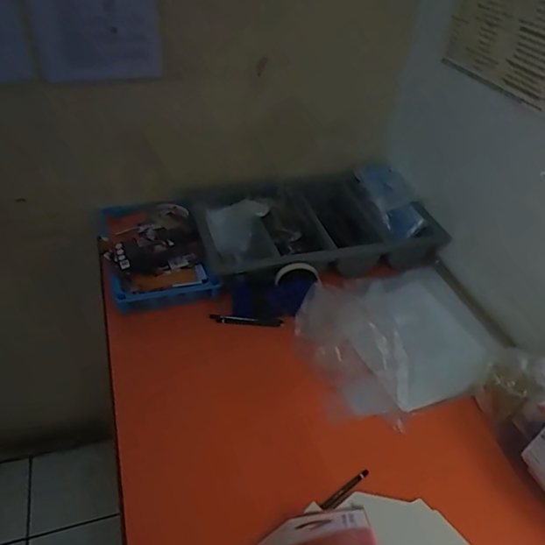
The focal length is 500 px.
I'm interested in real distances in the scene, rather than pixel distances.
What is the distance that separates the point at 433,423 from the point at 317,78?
0.678 meters

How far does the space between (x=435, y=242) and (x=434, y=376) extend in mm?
290

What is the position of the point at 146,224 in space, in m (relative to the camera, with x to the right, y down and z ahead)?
(-0.273, -0.104, 1.090)

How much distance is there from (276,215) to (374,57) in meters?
0.389

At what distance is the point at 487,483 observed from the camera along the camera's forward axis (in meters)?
0.754

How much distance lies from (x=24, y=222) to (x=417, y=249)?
0.852 metres

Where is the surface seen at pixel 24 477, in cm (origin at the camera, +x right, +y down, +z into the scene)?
(-82.2, 67.7, 166.1)

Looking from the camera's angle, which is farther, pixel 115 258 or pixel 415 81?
pixel 415 81

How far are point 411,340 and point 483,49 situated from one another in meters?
0.546

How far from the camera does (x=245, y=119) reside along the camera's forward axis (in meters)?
1.082

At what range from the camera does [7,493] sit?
1.638 meters

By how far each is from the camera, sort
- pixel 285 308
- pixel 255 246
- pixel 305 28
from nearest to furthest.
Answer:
pixel 305 28 < pixel 285 308 < pixel 255 246

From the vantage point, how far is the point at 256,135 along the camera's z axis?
3.643 ft

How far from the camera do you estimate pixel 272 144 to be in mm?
1140

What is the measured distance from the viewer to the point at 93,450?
1.672m

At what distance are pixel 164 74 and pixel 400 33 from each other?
49.0 cm

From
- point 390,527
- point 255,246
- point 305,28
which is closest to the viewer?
point 390,527

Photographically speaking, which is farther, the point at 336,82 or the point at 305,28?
the point at 336,82

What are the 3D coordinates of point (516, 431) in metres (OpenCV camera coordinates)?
(0.360, 0.235, 0.741)

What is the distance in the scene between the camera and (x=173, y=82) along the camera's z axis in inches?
40.25

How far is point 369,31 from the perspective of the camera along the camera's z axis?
3.231 feet

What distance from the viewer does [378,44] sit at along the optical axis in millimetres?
1029

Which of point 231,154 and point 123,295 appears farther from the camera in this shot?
point 231,154
